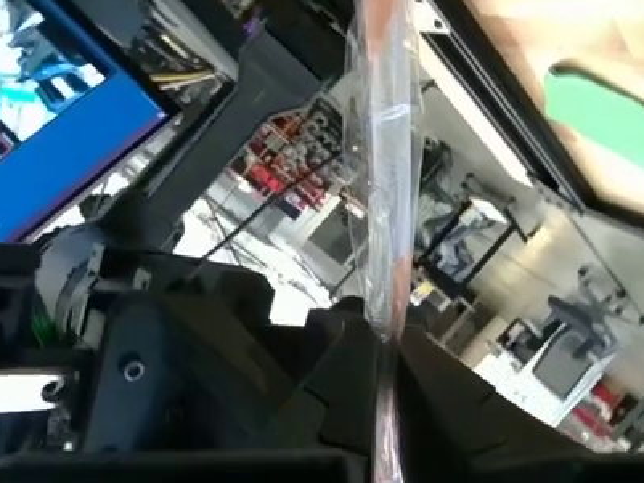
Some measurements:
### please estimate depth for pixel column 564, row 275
Pixel column 564, row 275 sits about 4.82 metres away.

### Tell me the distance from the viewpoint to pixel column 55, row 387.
0.13 metres or so.

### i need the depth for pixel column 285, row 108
The depth is 0.45 metres.

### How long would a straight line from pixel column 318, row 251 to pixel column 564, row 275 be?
Best guess: 2.45 metres.

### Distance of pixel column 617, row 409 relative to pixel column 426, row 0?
Estimated: 5.92 metres.

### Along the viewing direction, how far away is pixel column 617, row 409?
Close to 5.20 metres.

